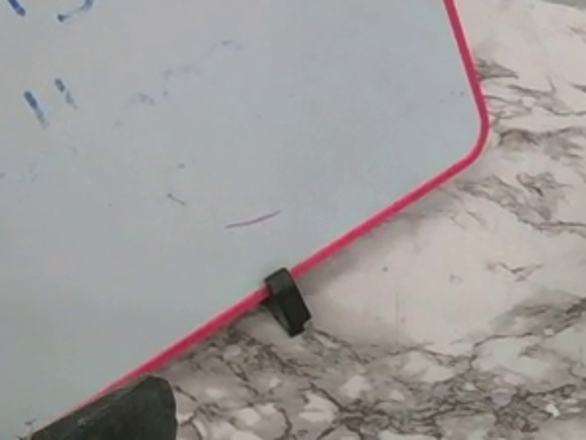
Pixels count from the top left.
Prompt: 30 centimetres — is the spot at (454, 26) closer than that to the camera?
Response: No.

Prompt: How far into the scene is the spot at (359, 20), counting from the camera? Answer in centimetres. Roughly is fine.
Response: Roughly 45 centimetres.

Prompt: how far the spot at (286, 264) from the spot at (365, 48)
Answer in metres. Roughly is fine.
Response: Roughly 0.12 metres.

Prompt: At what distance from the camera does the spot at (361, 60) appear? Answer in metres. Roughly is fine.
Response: Roughly 0.45 metres.

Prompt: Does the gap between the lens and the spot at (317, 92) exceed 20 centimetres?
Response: Yes.

